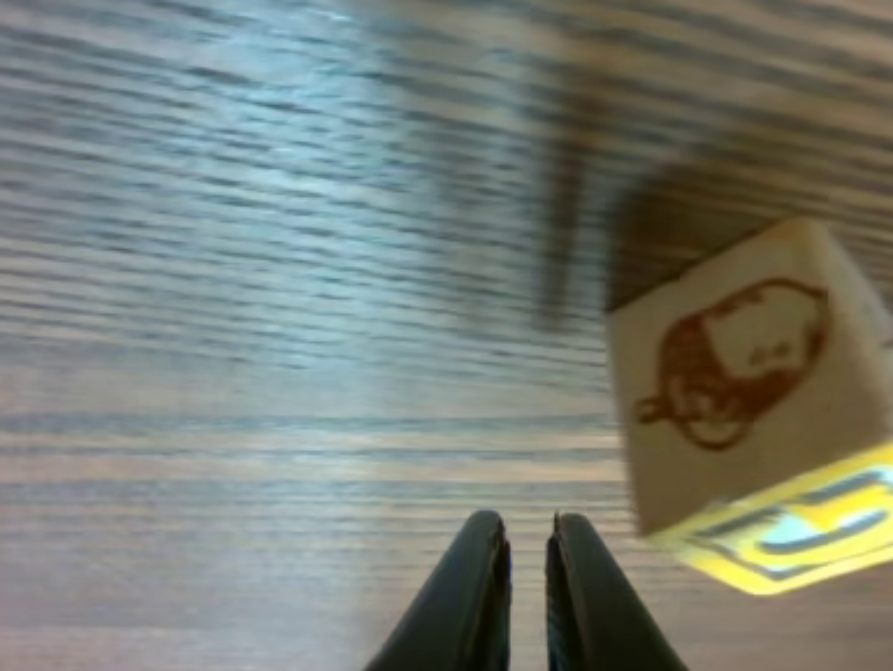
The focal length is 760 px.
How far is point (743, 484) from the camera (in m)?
0.078
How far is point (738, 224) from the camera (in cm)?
8.8
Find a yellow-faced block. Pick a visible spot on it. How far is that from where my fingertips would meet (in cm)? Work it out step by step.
Where the fingertips would meet: at (522, 554), depth ~ 9.5 cm
Yellow-faced block: at (787, 442), depth ~ 7.6 cm
Forward = object depth - fingertip depth = 7.6 - 9.5 = -1.9 cm
Right of the fingertips ~ 2.7 cm
Down from the fingertips ~ -1.8 cm
Straight-line distance = sqrt(forward**2 + right**2 + down**2) = sqrt((-1.9)**2 + 2.7**2 + (-1.8)**2) = 3.8 cm
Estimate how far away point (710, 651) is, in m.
0.227
